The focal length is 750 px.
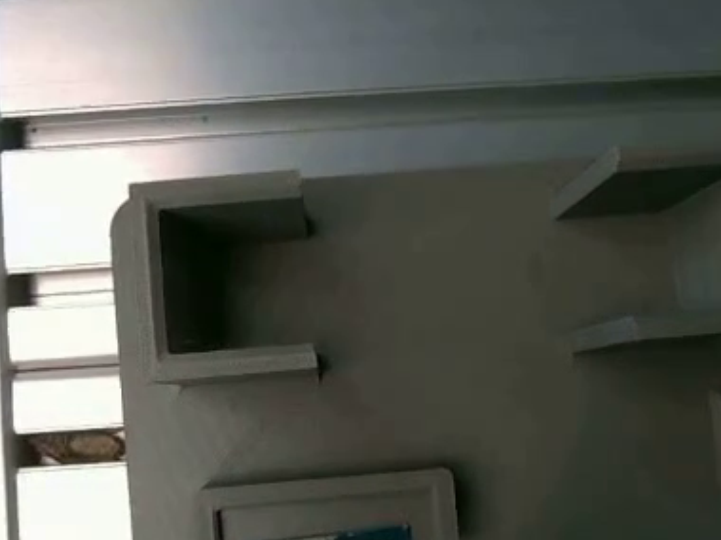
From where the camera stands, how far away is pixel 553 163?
18.9 centimetres

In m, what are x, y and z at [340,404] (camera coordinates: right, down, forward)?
(-0.005, 0.032, 0.176)

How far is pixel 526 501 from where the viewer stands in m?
0.175

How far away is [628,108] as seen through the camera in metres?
0.200

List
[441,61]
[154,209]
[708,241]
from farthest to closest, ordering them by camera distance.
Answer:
[441,61], [708,241], [154,209]

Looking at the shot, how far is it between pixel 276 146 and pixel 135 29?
0.155 feet

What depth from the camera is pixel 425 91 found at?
19.7cm

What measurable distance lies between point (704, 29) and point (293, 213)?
123 millimetres

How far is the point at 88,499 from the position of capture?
17.7 centimetres

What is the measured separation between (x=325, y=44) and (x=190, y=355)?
3.78 inches

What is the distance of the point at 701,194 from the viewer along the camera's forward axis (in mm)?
169

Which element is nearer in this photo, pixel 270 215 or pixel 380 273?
pixel 270 215

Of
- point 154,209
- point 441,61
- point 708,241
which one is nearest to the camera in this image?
point 154,209

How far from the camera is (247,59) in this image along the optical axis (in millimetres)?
196

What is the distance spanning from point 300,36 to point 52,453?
0.123 m

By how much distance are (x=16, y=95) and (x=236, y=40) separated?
0.058 metres

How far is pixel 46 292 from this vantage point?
187 millimetres

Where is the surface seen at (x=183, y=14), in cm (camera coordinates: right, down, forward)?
(-4.5, -6.5, 19.7)

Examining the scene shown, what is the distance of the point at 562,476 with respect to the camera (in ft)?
0.578

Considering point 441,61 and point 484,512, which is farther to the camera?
point 441,61

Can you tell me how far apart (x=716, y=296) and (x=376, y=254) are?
0.249 feet

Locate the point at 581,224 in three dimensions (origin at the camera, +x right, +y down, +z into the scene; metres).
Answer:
(0.053, -0.011, 0.185)

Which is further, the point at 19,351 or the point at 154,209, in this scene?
the point at 19,351
